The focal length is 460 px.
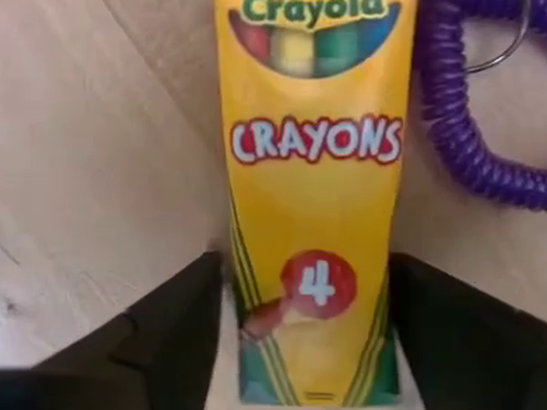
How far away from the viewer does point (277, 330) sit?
9.4cm

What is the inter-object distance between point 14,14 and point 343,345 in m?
0.09

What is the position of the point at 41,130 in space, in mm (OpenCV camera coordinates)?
(-50, -16, 97)

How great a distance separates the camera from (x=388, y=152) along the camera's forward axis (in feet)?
0.27

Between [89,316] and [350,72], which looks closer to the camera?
[350,72]

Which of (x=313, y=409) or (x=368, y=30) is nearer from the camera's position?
(x=368, y=30)

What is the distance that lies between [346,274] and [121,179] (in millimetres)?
52

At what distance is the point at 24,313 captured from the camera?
0.364ft

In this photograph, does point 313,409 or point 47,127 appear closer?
point 47,127

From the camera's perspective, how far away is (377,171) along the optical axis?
0.08 m

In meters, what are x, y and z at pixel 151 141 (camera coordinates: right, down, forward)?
(-0.026, -0.014, 0.098)

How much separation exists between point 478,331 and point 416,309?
2.1 cm

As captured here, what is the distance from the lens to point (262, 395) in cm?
9.9

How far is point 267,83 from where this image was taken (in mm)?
80

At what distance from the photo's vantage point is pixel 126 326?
0.07m

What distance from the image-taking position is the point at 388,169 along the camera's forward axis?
8.4 cm

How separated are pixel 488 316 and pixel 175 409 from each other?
0.05 meters

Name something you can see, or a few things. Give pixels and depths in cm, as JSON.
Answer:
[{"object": "yellow crayon box", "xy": [312, 169], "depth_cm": 8.4}, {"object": "wooden counter", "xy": [4, 128], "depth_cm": 9.7}]
